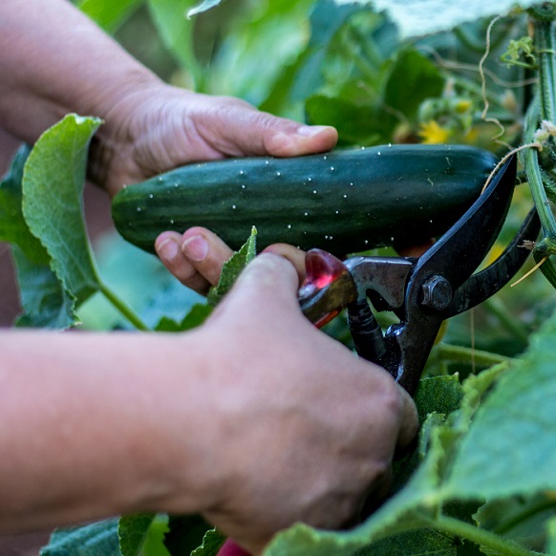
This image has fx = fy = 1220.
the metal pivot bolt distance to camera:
558 mm
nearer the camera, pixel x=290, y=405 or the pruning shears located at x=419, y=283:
Pixel x=290, y=405
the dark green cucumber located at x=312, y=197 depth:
624 mm
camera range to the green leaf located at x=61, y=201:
711 mm
